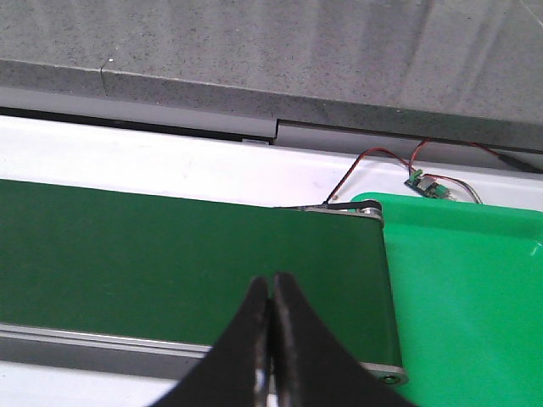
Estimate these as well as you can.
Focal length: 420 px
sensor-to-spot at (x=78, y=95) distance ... 21.7 inches
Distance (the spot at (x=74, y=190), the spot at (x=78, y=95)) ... 7.8 inches
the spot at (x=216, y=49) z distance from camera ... 23.3 inches
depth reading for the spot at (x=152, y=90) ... 21.0 inches
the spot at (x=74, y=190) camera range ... 16.1 inches
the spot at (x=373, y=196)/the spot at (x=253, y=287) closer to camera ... the spot at (x=253, y=287)
